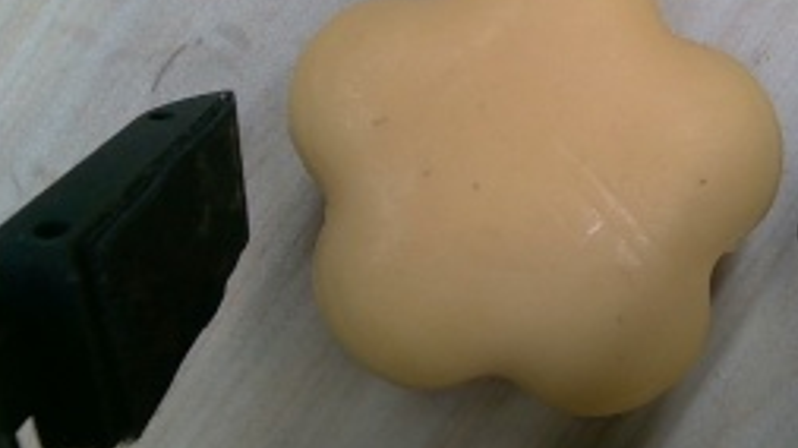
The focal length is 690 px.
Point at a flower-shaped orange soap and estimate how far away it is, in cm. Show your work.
Location: (537, 168)
Opposite edges: (347, 10), (695, 358)
Apparent size = sqrt((695 - 347)^2 + (358 - 10)^2) = 492 px
Actual size: about 5.8 cm
Distance = focal length * actual size / apparent size = 690 * 5.8 / 492 = 8.1 cm
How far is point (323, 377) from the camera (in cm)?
11.5
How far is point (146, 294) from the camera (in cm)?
7.1
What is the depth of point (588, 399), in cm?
8.0
